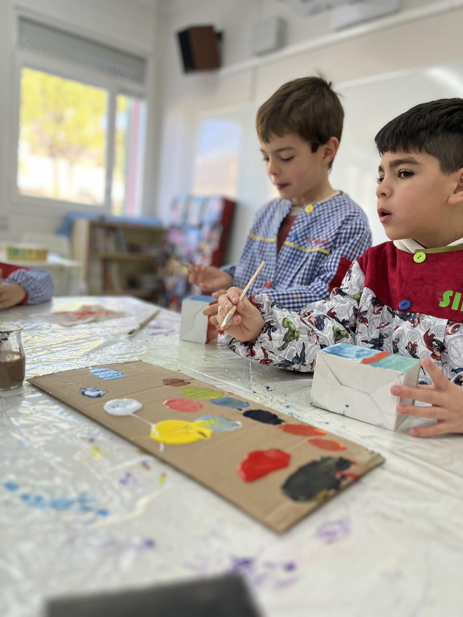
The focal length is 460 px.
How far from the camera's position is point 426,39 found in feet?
8.21

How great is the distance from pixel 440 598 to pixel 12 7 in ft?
14.6

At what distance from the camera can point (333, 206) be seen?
4.19 ft

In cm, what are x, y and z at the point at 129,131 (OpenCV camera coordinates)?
(-100, -173, 452)

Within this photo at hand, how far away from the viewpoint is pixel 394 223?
91 cm

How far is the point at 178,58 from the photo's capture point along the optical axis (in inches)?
167

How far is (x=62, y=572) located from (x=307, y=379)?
619 millimetres

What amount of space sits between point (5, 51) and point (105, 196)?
4.37 ft

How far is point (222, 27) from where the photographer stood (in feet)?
12.4

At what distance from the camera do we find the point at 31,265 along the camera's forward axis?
7.67ft

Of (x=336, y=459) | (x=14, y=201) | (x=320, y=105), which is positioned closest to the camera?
(x=336, y=459)

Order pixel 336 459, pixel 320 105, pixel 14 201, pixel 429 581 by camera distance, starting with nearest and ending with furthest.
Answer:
pixel 429 581 < pixel 336 459 < pixel 320 105 < pixel 14 201

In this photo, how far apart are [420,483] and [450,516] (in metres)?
0.06

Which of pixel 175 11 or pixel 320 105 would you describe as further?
pixel 175 11

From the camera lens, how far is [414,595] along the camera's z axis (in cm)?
36

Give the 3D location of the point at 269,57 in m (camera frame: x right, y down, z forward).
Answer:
(0.28, -1.83, 3.36)

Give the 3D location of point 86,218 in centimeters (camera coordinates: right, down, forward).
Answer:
(-121, -75, 387)

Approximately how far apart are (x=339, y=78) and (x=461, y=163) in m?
2.36

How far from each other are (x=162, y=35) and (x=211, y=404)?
4.62m

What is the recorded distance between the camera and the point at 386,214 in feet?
3.02

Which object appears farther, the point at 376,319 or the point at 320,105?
the point at 320,105

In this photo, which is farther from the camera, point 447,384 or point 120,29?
point 120,29

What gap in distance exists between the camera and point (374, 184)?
2703mm
